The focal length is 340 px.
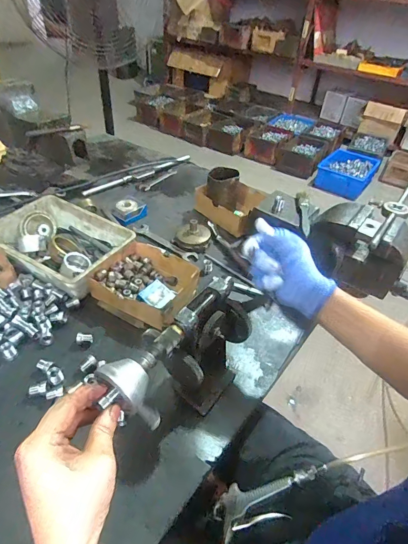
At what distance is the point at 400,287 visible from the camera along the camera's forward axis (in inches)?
24.20

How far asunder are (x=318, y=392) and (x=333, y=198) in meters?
1.568

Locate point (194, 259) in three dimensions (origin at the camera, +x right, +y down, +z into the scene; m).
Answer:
(-0.020, -0.026, 0.724)

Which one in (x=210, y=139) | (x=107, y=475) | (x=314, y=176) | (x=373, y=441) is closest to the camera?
(x=107, y=475)

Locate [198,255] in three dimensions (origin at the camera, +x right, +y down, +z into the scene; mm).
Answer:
(-11, -35, 730)

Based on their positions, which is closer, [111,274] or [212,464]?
[212,464]

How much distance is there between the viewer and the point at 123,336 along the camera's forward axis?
561 mm

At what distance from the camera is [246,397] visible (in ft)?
1.636

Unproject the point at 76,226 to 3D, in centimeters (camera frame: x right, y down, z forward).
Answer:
(-27.4, -9.9, 72.8)

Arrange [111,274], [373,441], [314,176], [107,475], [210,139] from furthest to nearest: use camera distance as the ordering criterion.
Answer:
[210,139] → [314,176] → [373,441] → [111,274] → [107,475]

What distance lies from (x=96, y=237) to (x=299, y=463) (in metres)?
0.557

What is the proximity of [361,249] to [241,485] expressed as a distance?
45.8 centimetres

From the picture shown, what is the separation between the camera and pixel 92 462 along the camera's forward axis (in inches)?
9.78

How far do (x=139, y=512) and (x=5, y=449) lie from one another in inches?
7.35

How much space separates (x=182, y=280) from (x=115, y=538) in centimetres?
40.3

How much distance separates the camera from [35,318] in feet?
1.830

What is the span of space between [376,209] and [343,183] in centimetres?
185.6

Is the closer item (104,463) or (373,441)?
(104,463)

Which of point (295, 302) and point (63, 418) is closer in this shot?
point (63, 418)

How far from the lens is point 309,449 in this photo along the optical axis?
0.542m

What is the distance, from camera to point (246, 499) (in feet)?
1.651

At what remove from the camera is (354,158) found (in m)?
2.500

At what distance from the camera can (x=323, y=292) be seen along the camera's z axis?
43.6cm
